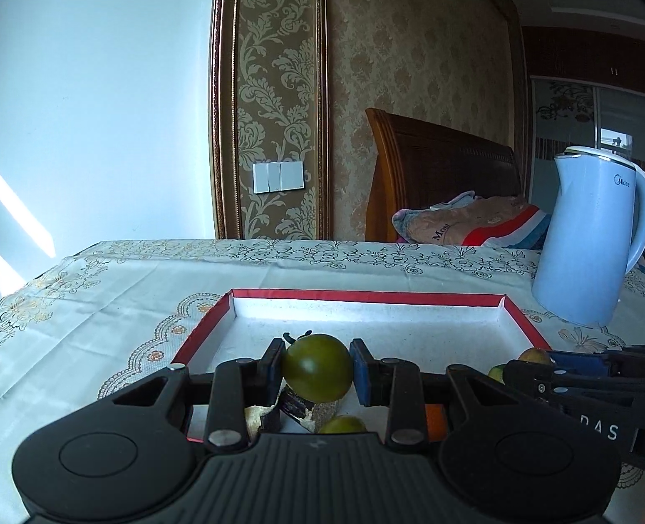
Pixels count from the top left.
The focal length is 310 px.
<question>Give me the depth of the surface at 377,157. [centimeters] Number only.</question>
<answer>126.0</answer>
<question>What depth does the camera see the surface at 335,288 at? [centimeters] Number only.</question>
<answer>42.1</answer>
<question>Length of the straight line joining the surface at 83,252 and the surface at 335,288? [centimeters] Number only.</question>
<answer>58.4</answer>
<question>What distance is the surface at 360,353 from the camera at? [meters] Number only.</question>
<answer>0.123</answer>
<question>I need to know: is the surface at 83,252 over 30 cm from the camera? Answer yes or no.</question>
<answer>Yes</answer>
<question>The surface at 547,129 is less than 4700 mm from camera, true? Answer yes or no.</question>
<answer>Yes</answer>
